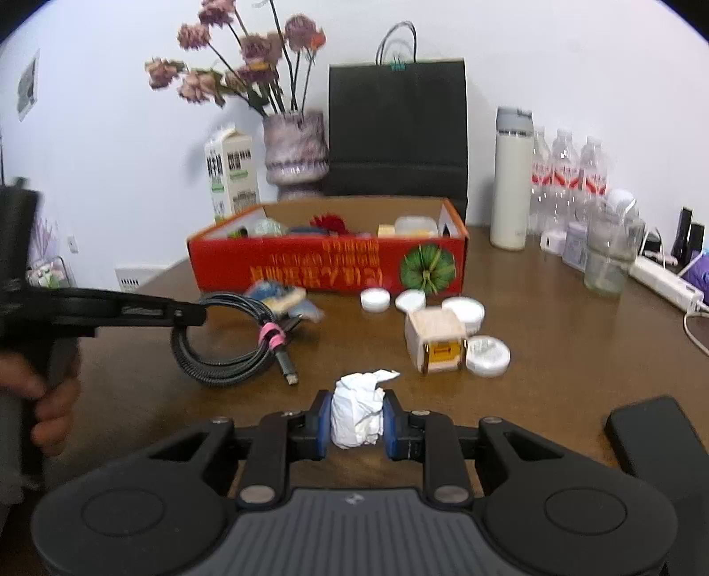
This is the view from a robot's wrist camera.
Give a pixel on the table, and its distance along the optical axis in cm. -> 554,363, 24 cm
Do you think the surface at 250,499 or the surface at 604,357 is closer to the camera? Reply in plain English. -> For the surface at 250,499 versus the surface at 604,357, closer to the camera is the surface at 250,499.
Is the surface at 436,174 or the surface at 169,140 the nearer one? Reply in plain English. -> The nearer to the camera, of the surface at 436,174 and the surface at 169,140, is the surface at 436,174.
